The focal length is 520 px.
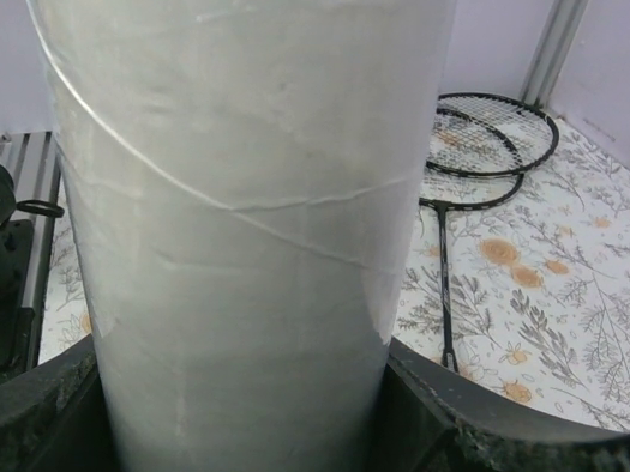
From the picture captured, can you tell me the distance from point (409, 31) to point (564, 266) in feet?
1.820

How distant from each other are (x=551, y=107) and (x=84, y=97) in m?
0.906

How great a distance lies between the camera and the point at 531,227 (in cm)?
60.9

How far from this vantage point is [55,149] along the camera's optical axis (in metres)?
0.661

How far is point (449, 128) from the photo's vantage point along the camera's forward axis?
75.8 cm

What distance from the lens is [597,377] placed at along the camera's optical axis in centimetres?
45.8

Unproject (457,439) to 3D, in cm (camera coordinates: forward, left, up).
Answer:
(7.3, -1.9, -2.8)

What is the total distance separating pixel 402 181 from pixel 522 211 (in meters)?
0.597

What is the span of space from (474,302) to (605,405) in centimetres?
13.0

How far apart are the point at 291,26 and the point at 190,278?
1.32 inches

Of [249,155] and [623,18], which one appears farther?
[623,18]

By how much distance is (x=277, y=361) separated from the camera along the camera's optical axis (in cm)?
7.7

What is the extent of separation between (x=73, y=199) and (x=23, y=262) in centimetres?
48.5

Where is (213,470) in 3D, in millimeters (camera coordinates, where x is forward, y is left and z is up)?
(85, 17, -40)

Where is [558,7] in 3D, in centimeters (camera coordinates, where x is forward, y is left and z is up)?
(79.1, -33.5, 31.9)

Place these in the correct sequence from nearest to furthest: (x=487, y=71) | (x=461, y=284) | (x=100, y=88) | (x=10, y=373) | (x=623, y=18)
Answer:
(x=100, y=88) → (x=10, y=373) → (x=461, y=284) → (x=623, y=18) → (x=487, y=71)

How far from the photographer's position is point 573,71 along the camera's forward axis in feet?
2.680

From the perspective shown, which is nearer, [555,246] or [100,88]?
[100,88]

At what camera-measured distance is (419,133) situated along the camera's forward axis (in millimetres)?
73

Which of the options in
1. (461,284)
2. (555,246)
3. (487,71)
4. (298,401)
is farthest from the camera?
(487,71)

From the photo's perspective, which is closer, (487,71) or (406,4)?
(406,4)

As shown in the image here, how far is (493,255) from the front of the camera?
565 mm

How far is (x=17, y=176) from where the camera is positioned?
1.988ft
